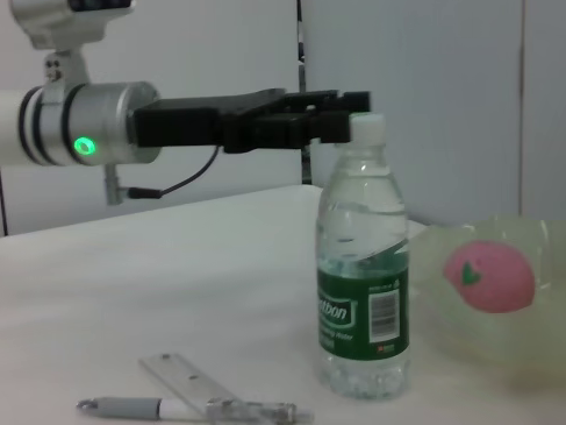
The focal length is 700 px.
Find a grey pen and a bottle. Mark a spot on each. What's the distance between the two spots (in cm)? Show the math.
Grey pen: pixel (120, 408), depth ≈ 44.4 cm
Bottle: pixel (363, 224), depth ≈ 42.9 cm
Difference across the image ≈ 19.0 cm
Depth difference = 44.4 - 42.9 = 1.5 cm
Total distance = √(difference across the image² + depth difference²) = √(19.0² + 1.5²) = 19.1 cm
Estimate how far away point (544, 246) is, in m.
0.605
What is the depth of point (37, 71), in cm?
85.1
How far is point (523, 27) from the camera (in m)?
0.652
